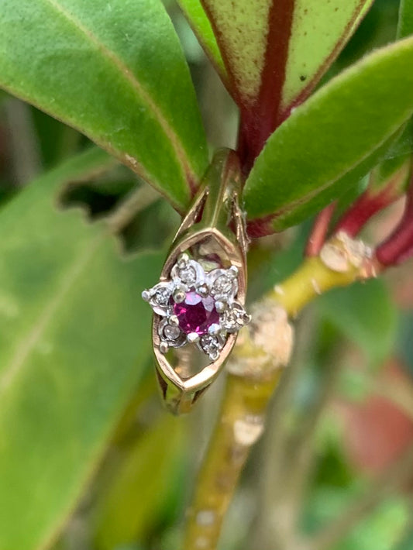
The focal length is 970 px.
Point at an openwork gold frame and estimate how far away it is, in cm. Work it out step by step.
Position in the image: (231, 245)
Edge pixels: (177, 412), (228, 149)
Size in pixels = √((228 - 177)² + (412 - 149)²) = 268 px
Physical size ≈ 1.9 cm
Depth = focal length · physical size / size in pixels = 970 · 1.9 / 268 = 6.9 cm
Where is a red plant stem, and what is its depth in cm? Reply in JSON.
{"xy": [365, 210], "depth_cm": 8.2}
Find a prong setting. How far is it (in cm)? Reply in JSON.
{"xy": [197, 307], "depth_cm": 6.9}
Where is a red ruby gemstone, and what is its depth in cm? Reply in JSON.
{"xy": [196, 314], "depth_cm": 6.9}
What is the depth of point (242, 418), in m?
0.082
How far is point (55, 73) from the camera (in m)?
0.071
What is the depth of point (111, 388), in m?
0.095
